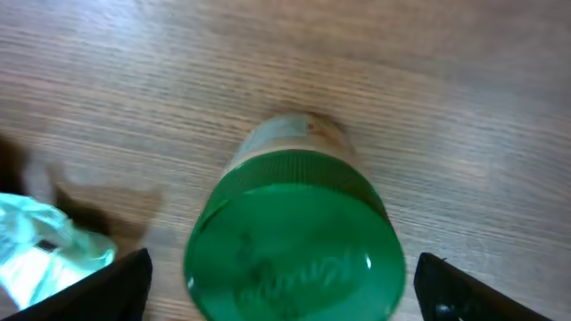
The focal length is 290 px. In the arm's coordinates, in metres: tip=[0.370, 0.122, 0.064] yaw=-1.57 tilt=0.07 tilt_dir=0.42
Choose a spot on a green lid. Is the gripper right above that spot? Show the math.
Green lid: pixel (294, 250)
Where the gripper would land: (282, 265)
Error right in the picture ≈ 0.003 m
Error up in the picture ≈ 0.019 m
Picture right, in the arm's axes = (cos(yaw), sin(yaw)) = (cos(-1.57), sin(-1.57)) = (0.001, -1.000)
Picture up, in the arm's axes = (-sin(yaw), cos(yaw)) = (1.000, 0.001)
Move = error right × picture right + error up × picture up = 0.003 × (0.001, -1.000) + 0.019 × (1.000, 0.001) = (0.019, -0.003) m
New position = tip + move = (0.370, 0.122) + (0.019, -0.003) = (0.389, 0.119) m
Distance to move = √(0.019² + (-0.003)²) = 0.019 m
Lined up (within 0.02 m)? 0.019 < 0.02, so yes
